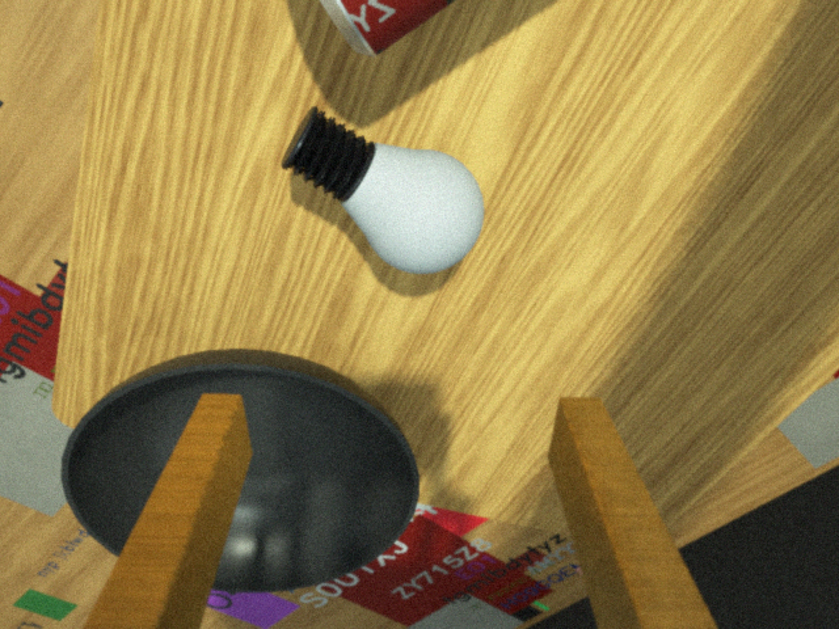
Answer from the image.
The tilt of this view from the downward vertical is 35°.
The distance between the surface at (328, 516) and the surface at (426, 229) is 20.8 cm.
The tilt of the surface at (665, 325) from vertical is 90°.
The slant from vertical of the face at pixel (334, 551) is 26°.
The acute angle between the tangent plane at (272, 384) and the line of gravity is 86°.
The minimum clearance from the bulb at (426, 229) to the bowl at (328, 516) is 5.6 cm.
